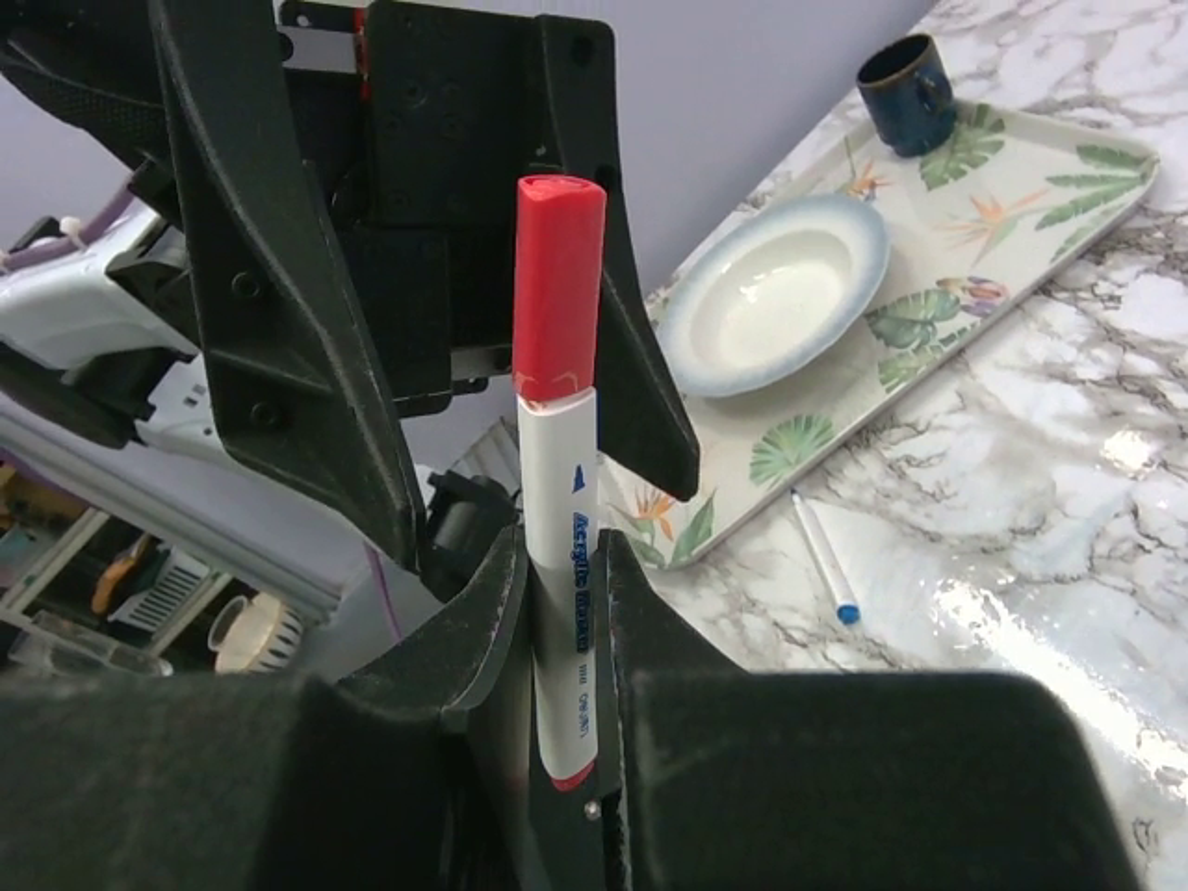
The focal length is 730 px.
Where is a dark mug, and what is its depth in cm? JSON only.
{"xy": [904, 88], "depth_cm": 58.1}
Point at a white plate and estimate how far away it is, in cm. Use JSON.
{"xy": [793, 277], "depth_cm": 61.9}
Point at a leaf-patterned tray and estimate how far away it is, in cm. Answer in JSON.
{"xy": [992, 212], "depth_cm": 53.9}
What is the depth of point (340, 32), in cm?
16.4
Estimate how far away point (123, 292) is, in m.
0.314
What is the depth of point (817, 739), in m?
0.032
